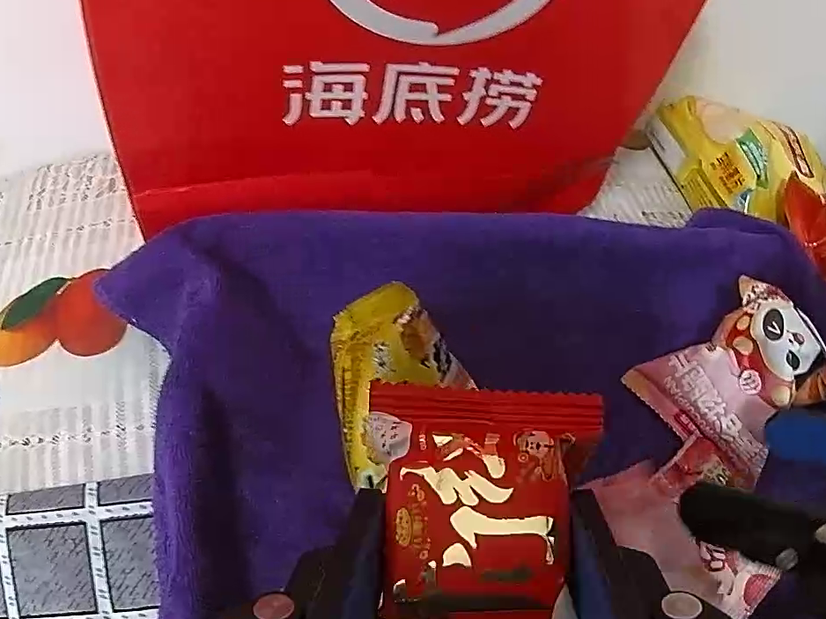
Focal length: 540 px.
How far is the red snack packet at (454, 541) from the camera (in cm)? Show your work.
Actual size: about 3.7 cm
Edges: (384, 540), (569, 545)
Size in the image = sqrt((569 - 384)^2 + (545 - 540)^2) = 185 px
Distance from the camera = focal length * actual size / size in the image = 540 * 3.7 / 185 = 10.8 cm
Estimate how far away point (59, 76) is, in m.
0.197
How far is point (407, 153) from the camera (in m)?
0.204
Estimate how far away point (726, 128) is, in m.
0.313
